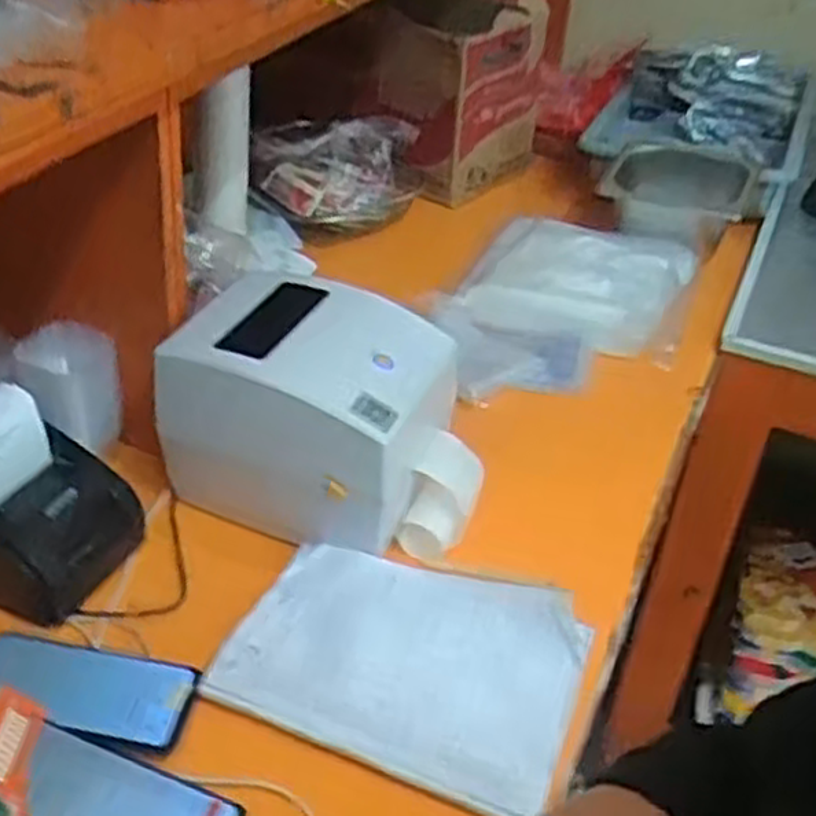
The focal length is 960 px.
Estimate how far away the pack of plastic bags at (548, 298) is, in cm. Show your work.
Endpoints: (430, 310), (692, 281)
Physical size: about 30.4 cm
Size in the image = sqrt((692 - 430)^2 + (310 - 281)^2) = 264 px
Distance = focal length * physical size / size in the image = 960 * 30.4 / 264 = 110.5 cm
